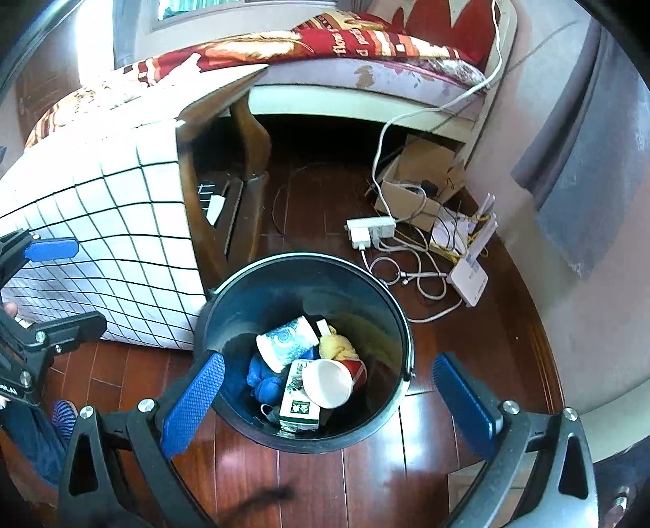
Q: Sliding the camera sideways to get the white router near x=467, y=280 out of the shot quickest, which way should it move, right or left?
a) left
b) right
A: a)
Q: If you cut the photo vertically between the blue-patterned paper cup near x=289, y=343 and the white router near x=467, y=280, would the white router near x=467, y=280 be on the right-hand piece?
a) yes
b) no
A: a)
